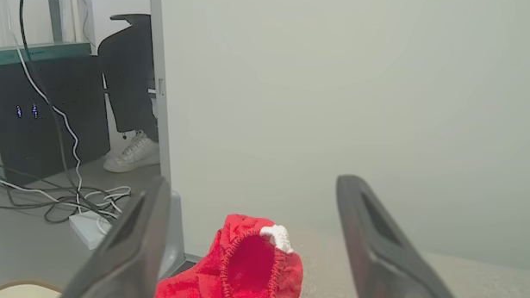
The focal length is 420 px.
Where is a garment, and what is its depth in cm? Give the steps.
Location: (126, 56)
Edges: (123, 29), (130, 130)
Span in pixels = sqrt((130 - 123)**2 + (130 - 29)**2) = 101 px
True span ~ 41.2 cm
Distance = focal length * true span / span in pixels = 420 * 41.2 / 101 = 171.3 cm
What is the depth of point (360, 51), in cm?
75.0
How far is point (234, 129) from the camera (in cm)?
89.6
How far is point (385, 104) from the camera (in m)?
0.762
